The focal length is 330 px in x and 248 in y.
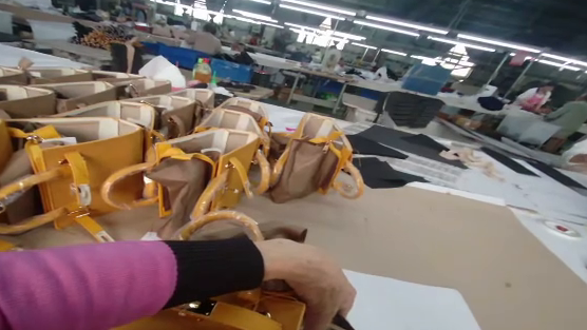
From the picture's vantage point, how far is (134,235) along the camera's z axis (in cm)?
49.0

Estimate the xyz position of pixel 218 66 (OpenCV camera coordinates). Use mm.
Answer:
(-923, -1547, 4106)

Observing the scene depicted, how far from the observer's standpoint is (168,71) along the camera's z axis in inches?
57.92

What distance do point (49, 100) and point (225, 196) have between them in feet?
1.324

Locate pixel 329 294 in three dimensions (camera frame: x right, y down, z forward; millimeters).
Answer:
(29, 141, 255)

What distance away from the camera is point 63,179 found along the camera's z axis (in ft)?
1.355

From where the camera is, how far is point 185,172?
443mm

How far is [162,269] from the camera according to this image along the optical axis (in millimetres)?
175

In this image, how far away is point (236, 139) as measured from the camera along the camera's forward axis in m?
0.628

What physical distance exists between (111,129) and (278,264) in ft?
1.457

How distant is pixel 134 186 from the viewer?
1.843 ft

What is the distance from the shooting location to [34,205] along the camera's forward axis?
0.427 meters

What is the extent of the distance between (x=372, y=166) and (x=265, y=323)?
91.3 centimetres

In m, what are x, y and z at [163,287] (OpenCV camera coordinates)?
(-0.076, 0.096, 0.174)

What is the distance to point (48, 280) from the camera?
138 mm
